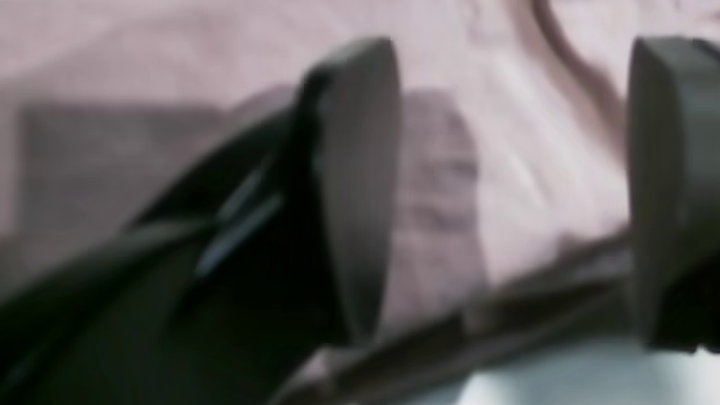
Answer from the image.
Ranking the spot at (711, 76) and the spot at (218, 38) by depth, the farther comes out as the spot at (218, 38).
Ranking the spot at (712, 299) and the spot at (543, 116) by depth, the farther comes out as the spot at (543, 116).
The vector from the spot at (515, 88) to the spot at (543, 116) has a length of 1.2 centimeters.
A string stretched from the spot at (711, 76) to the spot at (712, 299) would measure 2.8 centimeters.
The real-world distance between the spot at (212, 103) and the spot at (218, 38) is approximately 2.0 centimeters.
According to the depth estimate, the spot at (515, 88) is 21.6 centimeters from the camera.
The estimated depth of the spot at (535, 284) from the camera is 21.0 centimeters.
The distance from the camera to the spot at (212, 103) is 21.1 centimeters.
